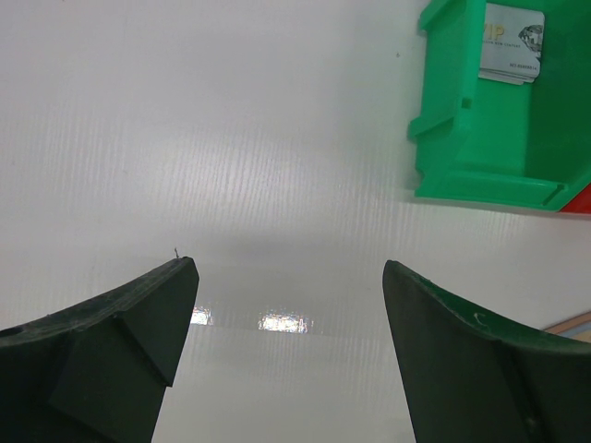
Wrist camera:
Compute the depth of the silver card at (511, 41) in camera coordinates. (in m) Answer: approximately 0.297 m
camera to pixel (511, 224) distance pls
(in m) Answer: approximately 0.312 m
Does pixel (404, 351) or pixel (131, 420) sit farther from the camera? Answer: pixel (404, 351)
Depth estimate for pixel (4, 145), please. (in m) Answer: approximately 0.262 m
